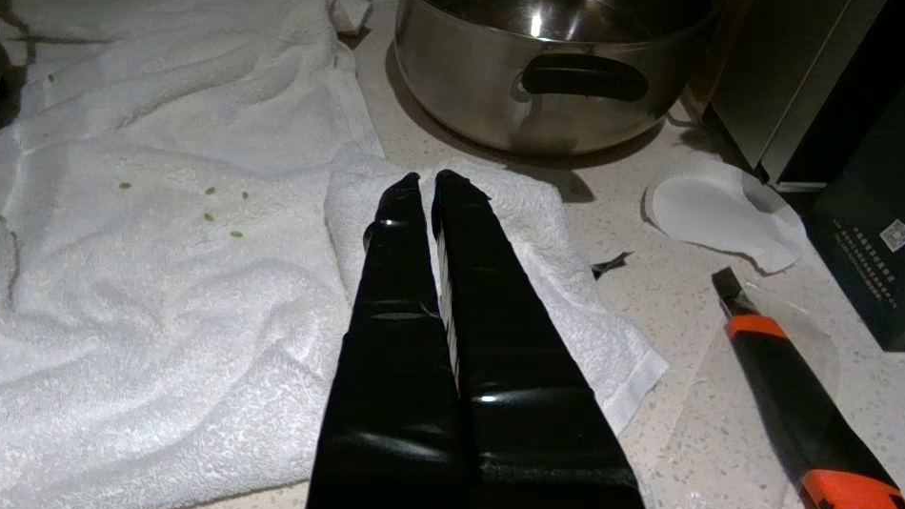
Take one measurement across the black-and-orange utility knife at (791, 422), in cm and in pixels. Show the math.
True size ≈ 3.7 cm
Edges: (769, 438), (831, 397)
Size in pixels = √((831 − 769)² + (438 − 397)²) = 74 px
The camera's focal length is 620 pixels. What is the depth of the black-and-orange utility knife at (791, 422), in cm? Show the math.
Distance = focal length × true size ÷ size in pixels = 620 × 3.7 ÷ 74 = 31.0 cm
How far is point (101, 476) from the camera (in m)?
0.29
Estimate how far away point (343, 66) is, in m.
0.55
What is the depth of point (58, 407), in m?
0.31
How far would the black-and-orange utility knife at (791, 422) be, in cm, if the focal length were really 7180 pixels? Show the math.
Distance = focal length × true size ÷ size in pixels = 7180 × 3.7 ÷ 74 = 359.0 cm
